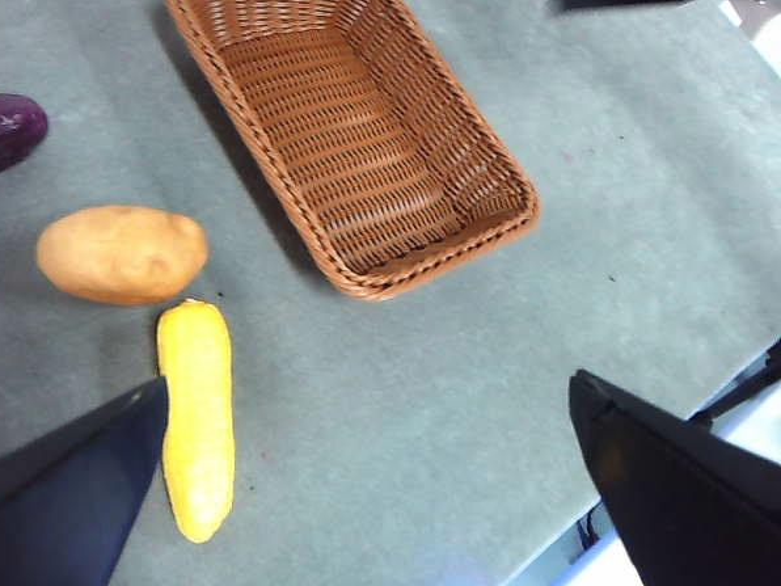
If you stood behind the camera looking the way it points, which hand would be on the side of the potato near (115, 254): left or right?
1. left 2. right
1.
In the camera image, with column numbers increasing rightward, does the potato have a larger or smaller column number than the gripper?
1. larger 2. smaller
2.
